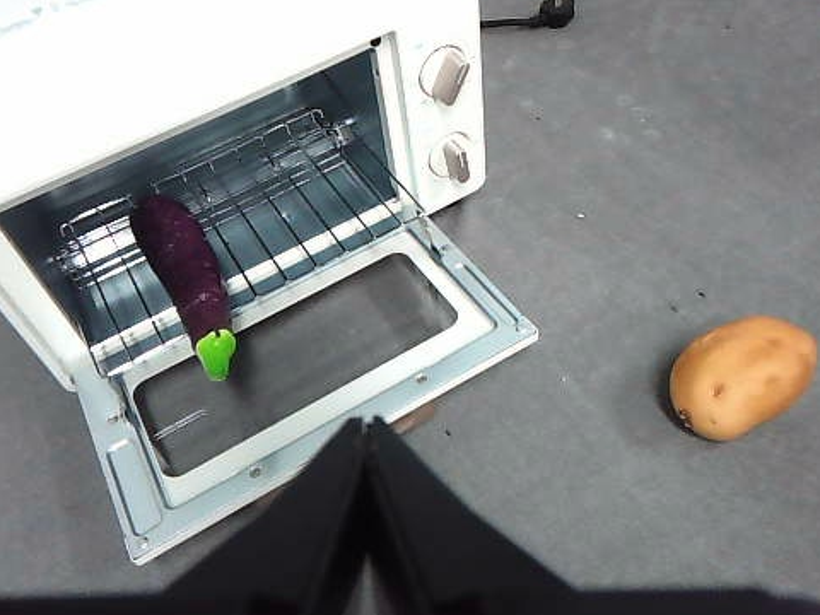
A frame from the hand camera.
The physical width of the potato at pixel (743, 378) comes out to 6.2 cm.
The actual distance between the potato at pixel (743, 378) and the tabletop at pixel (660, 166) is close to 25.3 cm.
The estimated length of the potato at pixel (743, 378) is 9.4 cm.
The z-distance from the camera to the tabletop at pixel (660, 166) is 65.7 cm.
From the lens, the potato at pixel (743, 378) is about 46.0 cm away.
